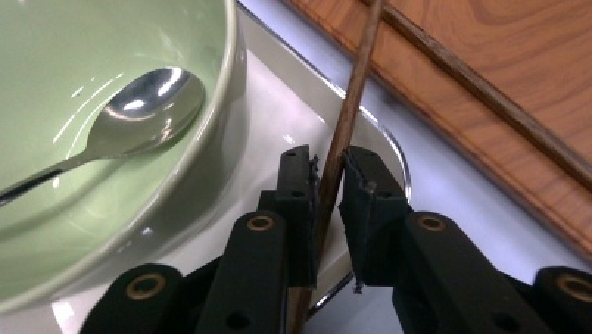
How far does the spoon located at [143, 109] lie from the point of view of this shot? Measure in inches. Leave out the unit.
4.9
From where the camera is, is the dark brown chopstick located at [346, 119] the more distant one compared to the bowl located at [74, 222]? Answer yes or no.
no
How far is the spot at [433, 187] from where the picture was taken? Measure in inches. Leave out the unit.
4.7
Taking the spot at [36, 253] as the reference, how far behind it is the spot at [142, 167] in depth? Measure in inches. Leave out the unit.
1.0
